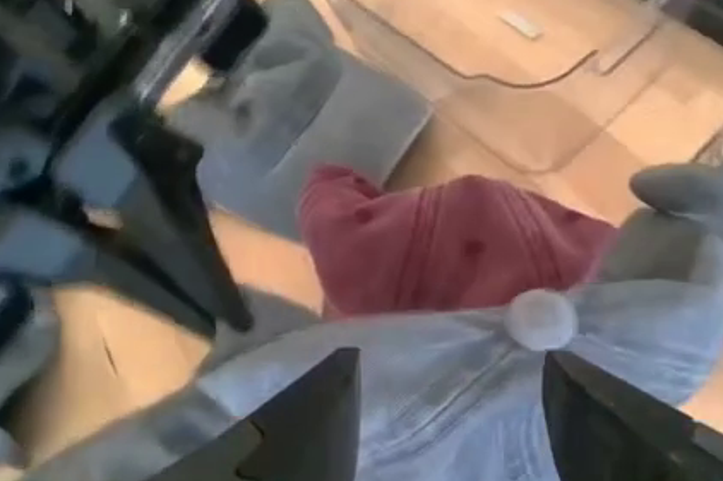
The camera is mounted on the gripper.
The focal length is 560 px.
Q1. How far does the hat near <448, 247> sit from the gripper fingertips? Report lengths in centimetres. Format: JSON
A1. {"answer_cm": 19.3}

